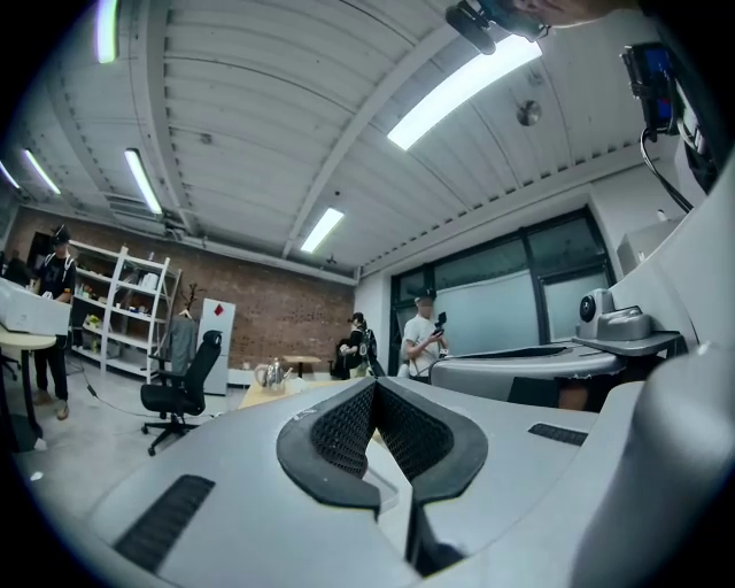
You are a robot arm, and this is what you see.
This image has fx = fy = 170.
point [386, 451] depth estimate	1.6 feet
point [339, 310] depth estimate	13.5 feet
point [383, 152] depth estimate	4.7 feet
point [415, 356] depth estimate	5.0 feet
point [357, 142] depth estimate	4.4 feet
point [527, 279] depth estimate	5.7 feet
